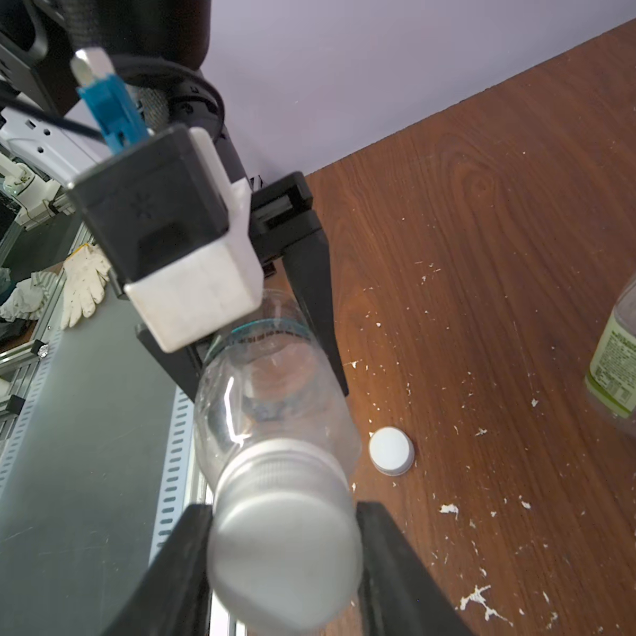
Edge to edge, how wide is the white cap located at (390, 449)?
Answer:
about 38 millimetres
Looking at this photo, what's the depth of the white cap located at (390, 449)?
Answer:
about 333 millimetres
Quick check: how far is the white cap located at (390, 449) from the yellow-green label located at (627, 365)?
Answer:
about 178 millimetres
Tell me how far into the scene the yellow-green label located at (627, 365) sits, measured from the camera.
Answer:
about 222 millimetres
